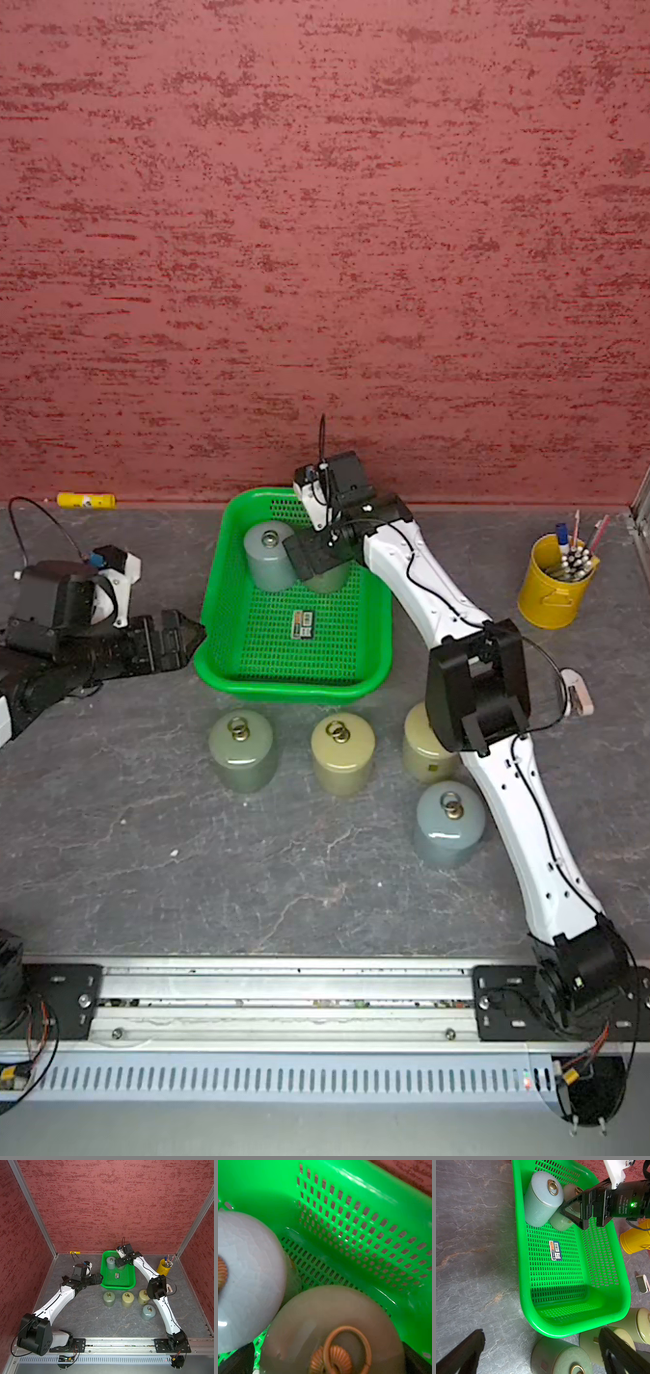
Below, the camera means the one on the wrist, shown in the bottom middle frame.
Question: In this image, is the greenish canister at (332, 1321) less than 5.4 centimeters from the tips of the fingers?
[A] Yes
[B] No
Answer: A

